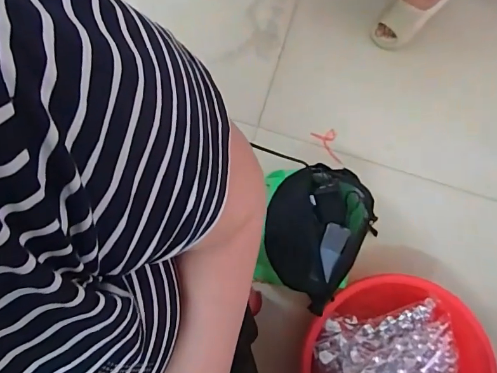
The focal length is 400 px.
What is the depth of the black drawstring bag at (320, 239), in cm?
86.7
